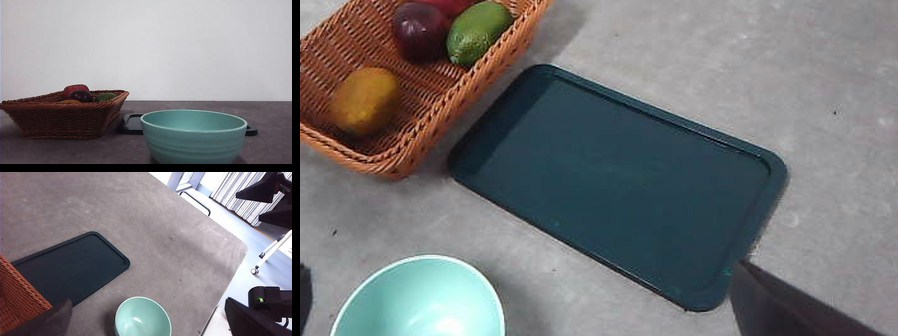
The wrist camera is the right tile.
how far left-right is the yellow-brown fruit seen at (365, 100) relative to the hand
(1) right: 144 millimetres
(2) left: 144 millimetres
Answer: (2)
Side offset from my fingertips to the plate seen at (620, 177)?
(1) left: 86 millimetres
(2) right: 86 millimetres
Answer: (2)
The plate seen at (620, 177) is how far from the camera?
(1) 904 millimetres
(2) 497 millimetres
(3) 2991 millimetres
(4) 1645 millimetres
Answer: (2)
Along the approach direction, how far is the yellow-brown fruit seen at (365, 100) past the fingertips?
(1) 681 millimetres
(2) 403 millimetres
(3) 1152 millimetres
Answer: (2)
